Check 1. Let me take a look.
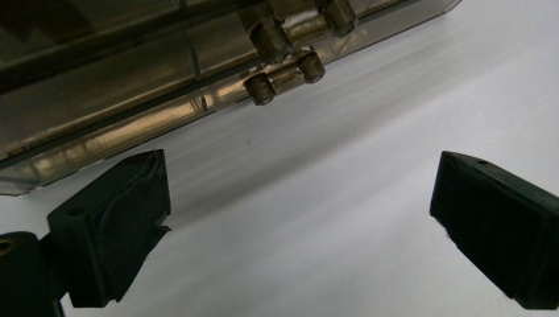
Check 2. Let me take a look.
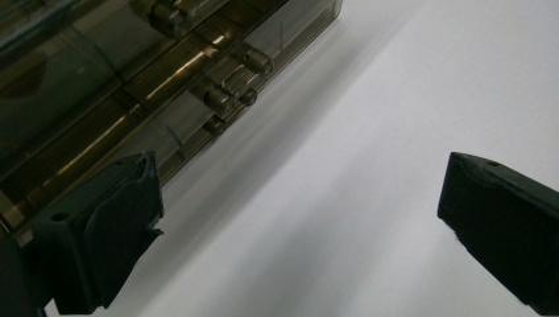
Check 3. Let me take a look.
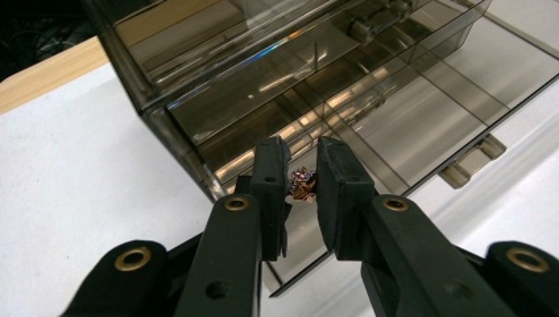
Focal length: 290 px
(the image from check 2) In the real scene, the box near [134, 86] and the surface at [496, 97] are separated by 0.215 metres, point to point.
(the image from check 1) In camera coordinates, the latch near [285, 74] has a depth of 0.124 metres.
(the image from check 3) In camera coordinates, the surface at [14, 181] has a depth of 0.228 metres.
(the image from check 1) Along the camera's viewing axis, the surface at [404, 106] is 0.157 metres out.
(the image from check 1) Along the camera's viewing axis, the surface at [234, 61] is 0.101 metres out.
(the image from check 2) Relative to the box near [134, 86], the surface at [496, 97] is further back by 0.075 metres.
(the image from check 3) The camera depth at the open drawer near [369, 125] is 0.214 metres.
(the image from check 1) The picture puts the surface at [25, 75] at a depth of 0.062 metres.
